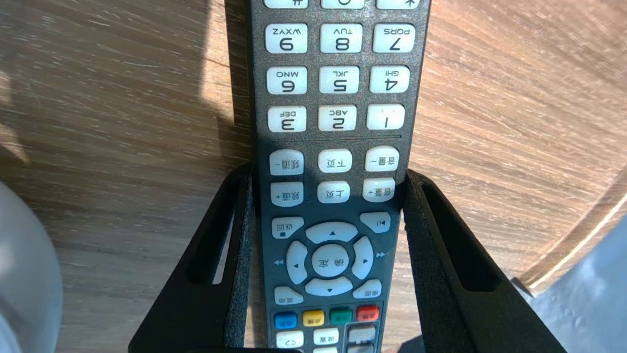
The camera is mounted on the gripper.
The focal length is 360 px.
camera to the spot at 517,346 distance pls 7.1 cm or so.
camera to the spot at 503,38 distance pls 14.9 cm or so.
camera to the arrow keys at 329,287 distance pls 13.9 cm or so.
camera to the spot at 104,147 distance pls 11.3 cm or so.
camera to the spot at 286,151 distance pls 11.8 cm or so.
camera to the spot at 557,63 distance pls 16.3 cm or so.
